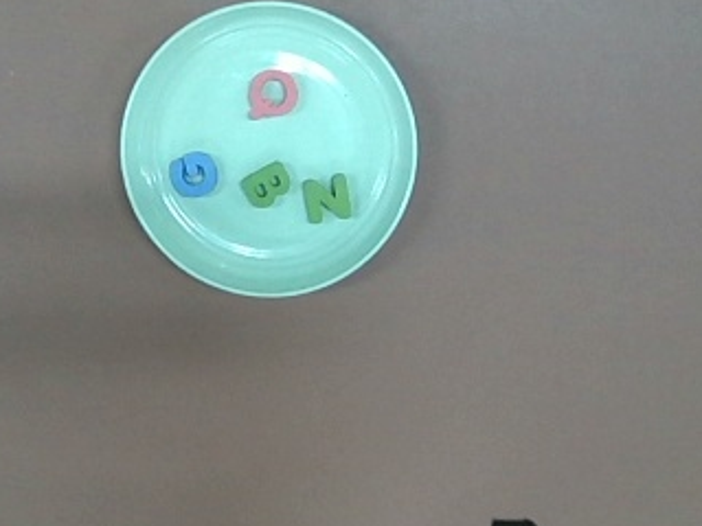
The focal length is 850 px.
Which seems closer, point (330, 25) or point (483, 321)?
point (330, 25)

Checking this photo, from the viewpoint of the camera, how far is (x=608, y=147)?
1.945ft

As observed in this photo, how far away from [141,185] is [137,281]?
0.076 meters

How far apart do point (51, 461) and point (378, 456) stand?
24.7cm

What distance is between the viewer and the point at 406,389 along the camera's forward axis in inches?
24.78

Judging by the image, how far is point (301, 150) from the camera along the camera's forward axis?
583 mm

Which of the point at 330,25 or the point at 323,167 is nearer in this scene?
the point at 330,25

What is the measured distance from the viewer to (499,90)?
0.581 metres

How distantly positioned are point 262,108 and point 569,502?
371mm

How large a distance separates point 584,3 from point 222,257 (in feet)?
0.982

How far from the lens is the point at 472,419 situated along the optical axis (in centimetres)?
63.6

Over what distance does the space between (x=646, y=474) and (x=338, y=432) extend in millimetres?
231

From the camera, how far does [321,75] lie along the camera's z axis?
57.2 centimetres

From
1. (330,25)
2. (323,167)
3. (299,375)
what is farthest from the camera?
(299,375)

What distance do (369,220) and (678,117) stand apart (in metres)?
0.223

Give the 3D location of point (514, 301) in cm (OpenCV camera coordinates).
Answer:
(11.6, 2.7, 61.6)

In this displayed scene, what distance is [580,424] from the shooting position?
640 mm

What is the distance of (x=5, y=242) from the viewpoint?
0.595 metres

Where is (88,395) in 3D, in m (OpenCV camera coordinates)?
(-0.195, 0.098, 0.623)

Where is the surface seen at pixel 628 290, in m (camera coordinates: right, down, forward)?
(0.196, 0.019, 0.617)

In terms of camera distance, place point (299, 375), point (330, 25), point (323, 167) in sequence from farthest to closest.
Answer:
point (299, 375) > point (323, 167) > point (330, 25)

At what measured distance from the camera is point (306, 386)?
2.056ft
